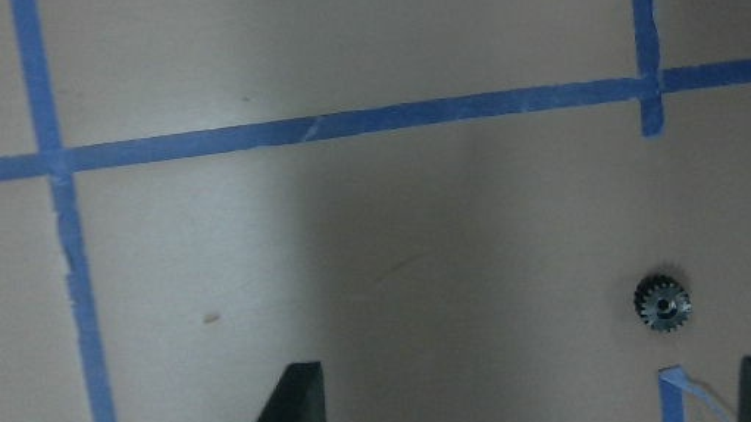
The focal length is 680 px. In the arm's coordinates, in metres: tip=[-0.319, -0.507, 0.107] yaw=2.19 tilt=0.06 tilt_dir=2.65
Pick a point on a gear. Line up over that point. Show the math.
Gear: pixel (662, 302)
Spot straight below the gripper: (491, 239)
Gap right in the picture ≈ 0.072 m
Gap up in the picture ≈ -0.028 m
Picture right, in the arm's axes = (cos(yaw), sin(yaw)) = (cos(2.19), sin(2.19)) = (-0.580, 0.814)
Picture up, in the arm's axes = (-sin(yaw), cos(yaw)) = (-0.814, -0.580)
Move = gap right * picture right + gap up * picture up = 0.072 * (-0.580, 0.814) + (-0.028) * (-0.814, -0.580) = (-0.019, 0.075) m
Target = tip + move = (-0.319, -0.507) + (-0.019, 0.075) = (-0.338, -0.432) m
Distance to move = sqrt((-0.019)^2 + 0.075^2) = 0.077 m
Lined up before the move (within 0.02 m)? 0.077 >= 0.02, so no
